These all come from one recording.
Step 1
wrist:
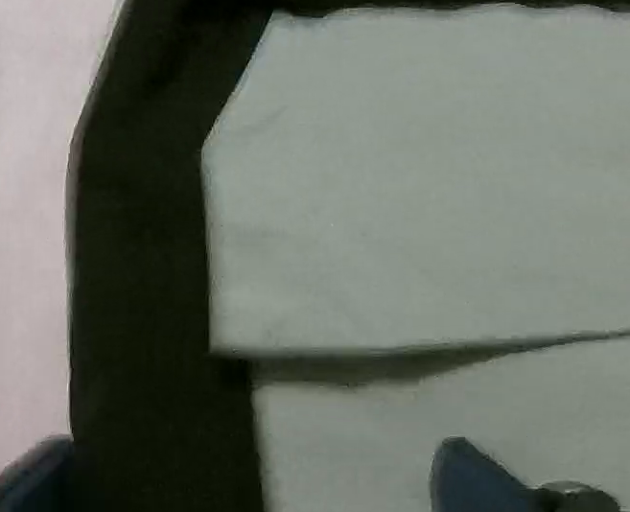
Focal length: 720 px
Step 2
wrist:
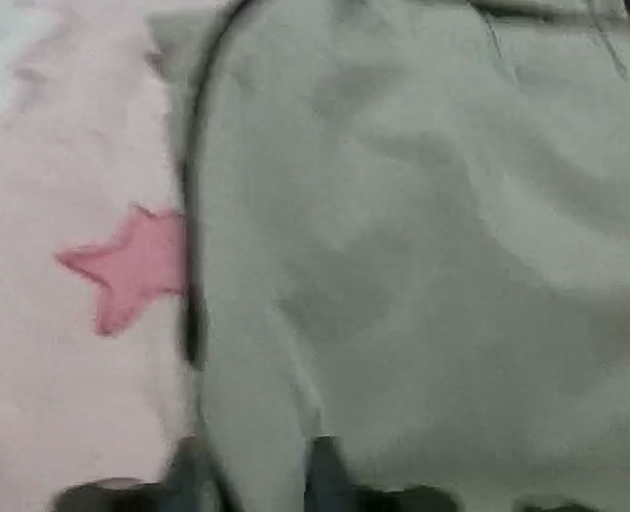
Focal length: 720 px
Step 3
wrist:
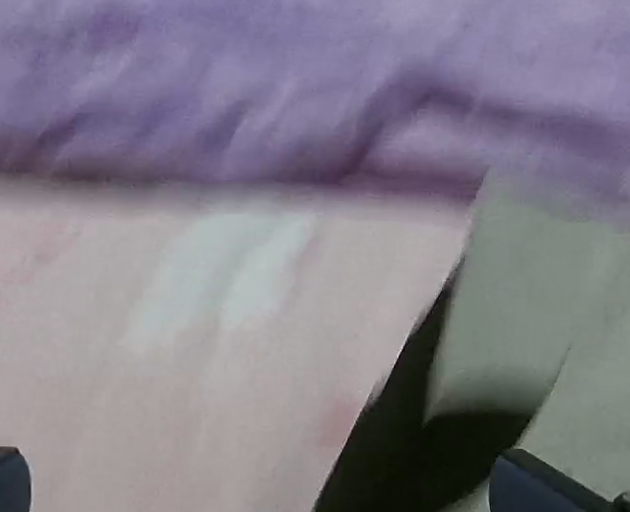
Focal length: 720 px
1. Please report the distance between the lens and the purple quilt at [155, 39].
roughly 0.661m
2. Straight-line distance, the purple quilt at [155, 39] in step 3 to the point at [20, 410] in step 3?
roughly 0.427m
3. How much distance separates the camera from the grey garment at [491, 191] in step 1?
roughly 0.212m
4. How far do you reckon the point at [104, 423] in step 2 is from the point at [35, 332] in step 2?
roughly 0.038m
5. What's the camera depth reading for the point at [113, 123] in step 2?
roughly 0.273m
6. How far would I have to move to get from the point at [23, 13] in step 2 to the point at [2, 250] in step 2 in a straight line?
roughly 0.164m
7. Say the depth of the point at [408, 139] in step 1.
roughly 0.221m
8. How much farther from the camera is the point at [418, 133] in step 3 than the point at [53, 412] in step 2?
0.353m
